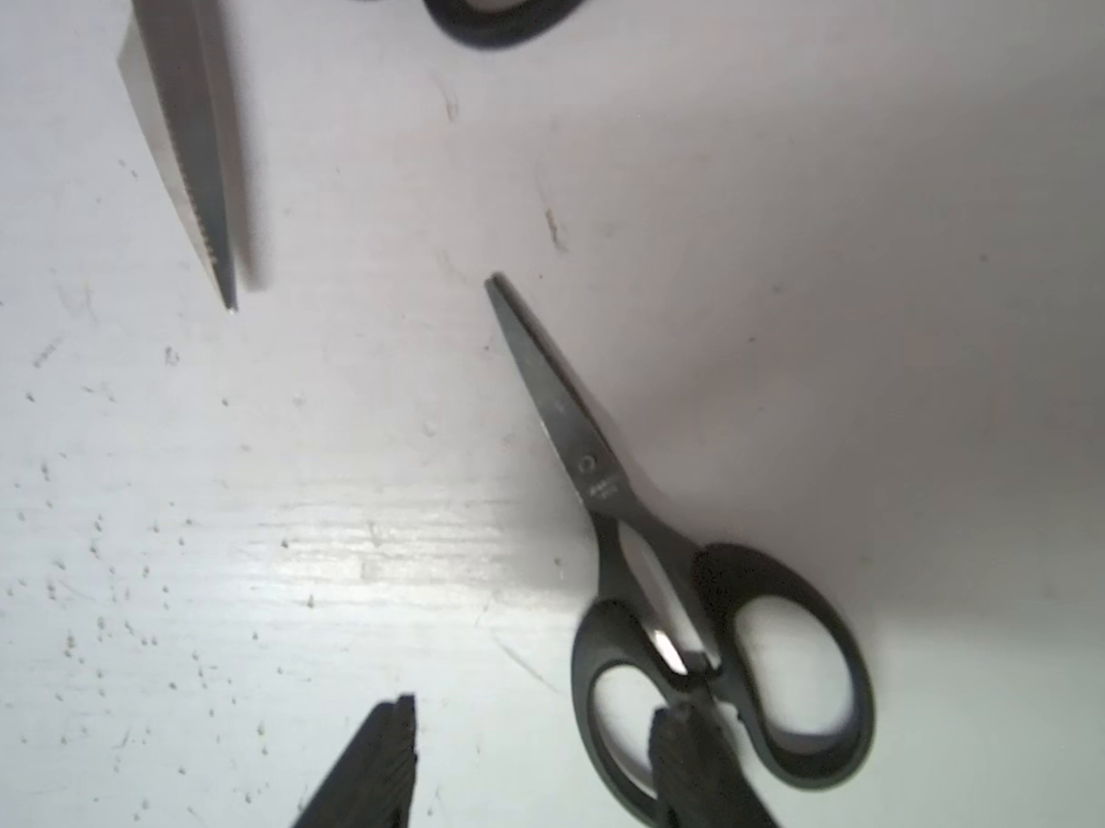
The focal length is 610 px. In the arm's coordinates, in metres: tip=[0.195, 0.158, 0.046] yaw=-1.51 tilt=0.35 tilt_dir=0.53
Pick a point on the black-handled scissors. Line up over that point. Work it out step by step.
Black-handled scissors: pixel (721, 576)
Spot straight below the gripper: (554, 605)
Error right in the picture ≈ 0.034 m
Error up in the picture ≈ 0.011 m
Picture right, in the arm's axes = (cos(yaw), sin(yaw)) = (cos(-1.51), sin(-1.51)) = (0.061, -0.998)
Picture up, in the arm's axes = (-sin(yaw), cos(yaw)) = (0.998, 0.061)
Move = error right · picture right + error up · picture up = 0.034 · (0.061, -0.998) + 0.011 · (0.998, 0.061) = (0.013, -0.033) m
New position = tip + move = (0.195, 0.158) + (0.013, -0.033) = (0.208, 0.125) m
Length of the move = √(0.013² + (-0.033)²) = 0.035 m
Lined up before the move (within 0.02 m)? 0.035 ≥ 0.02, so no
